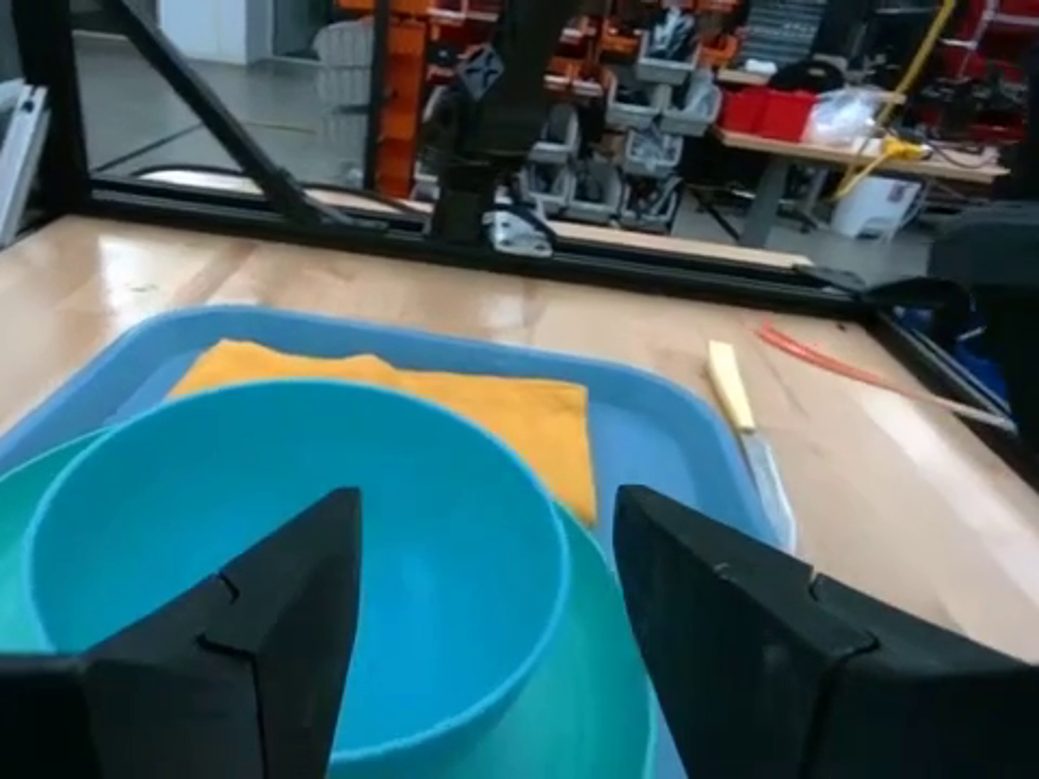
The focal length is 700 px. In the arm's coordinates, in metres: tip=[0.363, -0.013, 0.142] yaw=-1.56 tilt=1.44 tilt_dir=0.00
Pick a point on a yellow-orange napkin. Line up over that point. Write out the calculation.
Yellow-orange napkin: pixel (529, 410)
Going straight down, the gripper lands: below the picture
Error right in the picture ≈ 0.065 m
Error up in the picture ≈ 0.258 m
Picture right, in the arm's axes = (cos(yaw), sin(yaw)) = (cos(-1.56), sin(-1.56)) = (0.011, -1.000)
Picture up, in the arm's axes = (-sin(yaw), cos(yaw)) = (1.000, 0.011)
Move = error right * picture right + error up * picture up = 0.065 * (0.011, -1.000) + 0.258 * (1.000, 0.011) = (0.259, -0.062) m
Goal = tip + move = (0.363, -0.013) + (0.259, -0.062) = (0.622, -0.075) m
Length of the move = sqrt(0.259^2 + (-0.062)^2) = 0.266 m
Lined up already (within 0.02 m)? 0.266 >= 0.02, so no
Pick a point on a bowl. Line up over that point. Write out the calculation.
Bowl: pixel (215, 466)
Going straight down, the gripper lands: below the picture
Error right in the picture ≈ -0.075 m
Error up in the picture ≈ 0.118 m
Picture right, in the arm's axes = (cos(yaw), sin(yaw)) = (cos(-1.56), sin(-1.56)) = (0.011, -1.000)
Picture up, in the arm's axes = (-sin(yaw), cos(yaw)) = (1.000, 0.011)
Move = error right * picture right + error up * picture up = -0.075 * (0.011, -1.000) + 0.118 * (1.000, 0.011) = (0.117, 0.076) m
Goal = tip + move = (0.363, -0.013) + (0.117, 0.076) = (0.480, 0.063) m
Length of the move = sqrt(0.117^2 + 0.076^2) = 0.140 m
Lined up already (within 0.02 m)? 0.140 >= 0.02, so no
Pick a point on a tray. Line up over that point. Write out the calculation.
Tray: pixel (663, 440)
Going straight down, the gripper lands: below the picture
Error right in the picture ≈ 0.147 m
Error up in the picture ≈ 0.260 m
Picture right, in the arm's axes = (cos(yaw), sin(yaw)) = (cos(-1.56), sin(-1.56)) = (0.011, -1.000)
Picture up, in the arm's axes = (-sin(yaw), cos(yaw)) = (1.000, 0.011)
Move = error right * picture right + error up * picture up = 0.147 * (0.011, -1.000) + 0.260 * (1.000, 0.011) = (0.262, -0.144) m
Goal = tip + move = (0.363, -0.013) + (0.262, -0.144) = (0.625, -0.157) m
Length of the move = sqrt(0.262^2 + (-0.144)^2) = 0.299 m
Lined up already (within 0.02 m)? 0.299 >= 0.02, so no
